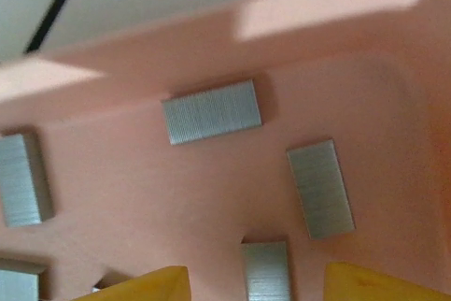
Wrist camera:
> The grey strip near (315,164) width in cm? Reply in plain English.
Somewhere near 1.2 cm.
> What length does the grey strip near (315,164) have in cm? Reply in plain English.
Roughly 2.5 cm.
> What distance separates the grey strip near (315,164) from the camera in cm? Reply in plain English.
That's 9.7 cm.
